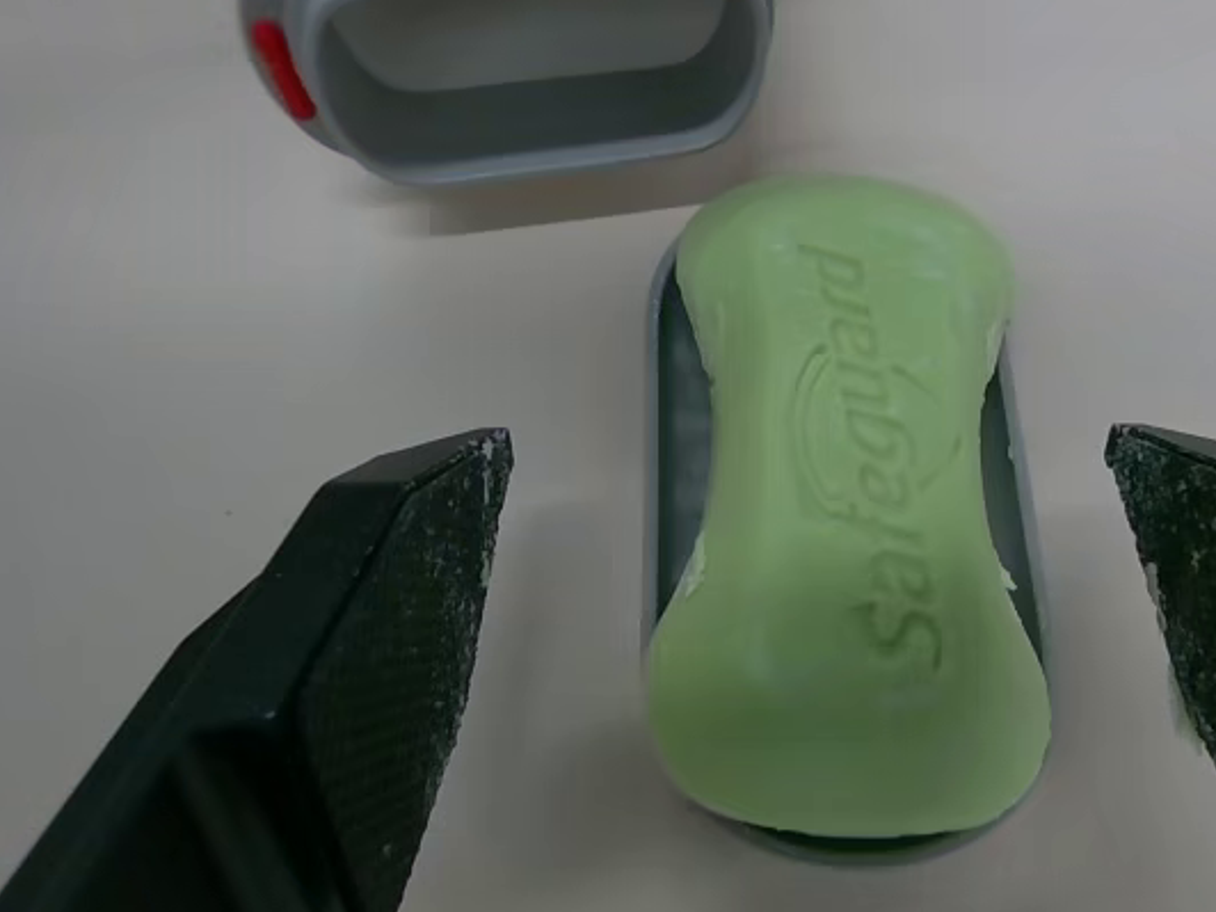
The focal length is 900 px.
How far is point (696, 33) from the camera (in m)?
0.13
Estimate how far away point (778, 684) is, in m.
0.09
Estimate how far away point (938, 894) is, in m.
0.10
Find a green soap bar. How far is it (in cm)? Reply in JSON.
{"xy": [849, 565], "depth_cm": 9.8}
